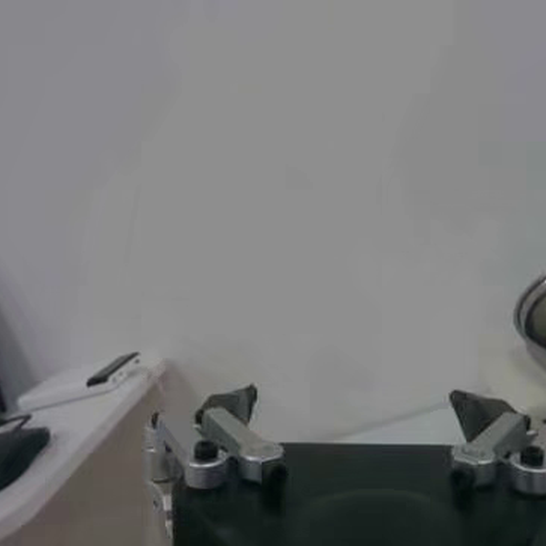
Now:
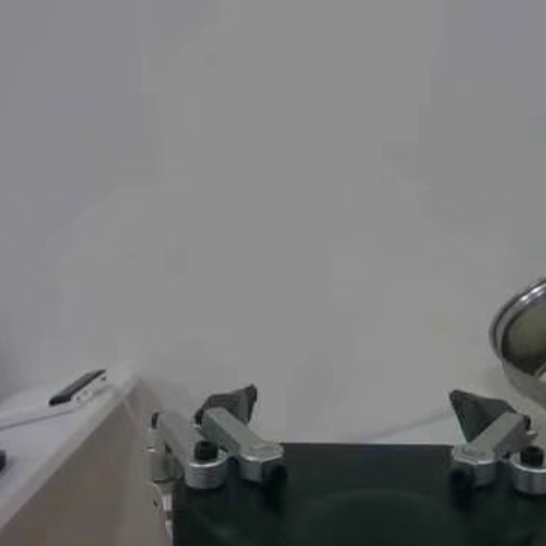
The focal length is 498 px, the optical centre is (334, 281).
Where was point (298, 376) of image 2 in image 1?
[323, 359]
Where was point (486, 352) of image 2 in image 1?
[510, 333]
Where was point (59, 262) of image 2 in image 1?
[92, 249]
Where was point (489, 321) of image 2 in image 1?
[513, 302]
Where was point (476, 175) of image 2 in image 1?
[499, 160]
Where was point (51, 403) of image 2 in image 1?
[89, 384]
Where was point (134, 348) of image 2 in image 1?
[165, 331]
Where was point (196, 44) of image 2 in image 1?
[222, 34]
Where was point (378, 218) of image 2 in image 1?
[401, 204]
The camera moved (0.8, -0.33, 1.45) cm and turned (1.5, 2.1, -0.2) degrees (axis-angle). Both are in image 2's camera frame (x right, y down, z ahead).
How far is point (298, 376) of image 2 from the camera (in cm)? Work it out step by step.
Match in image 1: (323, 359)
Lens distortion: small
With the camera's turn undone = (323, 359) rotated by (-1.5, -2.1, 0.2) degrees = (304, 372)
Shift in x = 304 - 298 = 6 px, too small to triangulate
Depth by eye: about 69.0 cm
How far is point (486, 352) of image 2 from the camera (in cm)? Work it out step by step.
Match in image 1: (510, 333)
Lens distortion: small
With the camera's turn undone = (510, 333) rotated by (-1.5, -2.1, 0.2) degrees = (490, 346)
Shift in y = 346 - 352 = -6 px, too small to triangulate
Depth by eye: about 67.4 cm
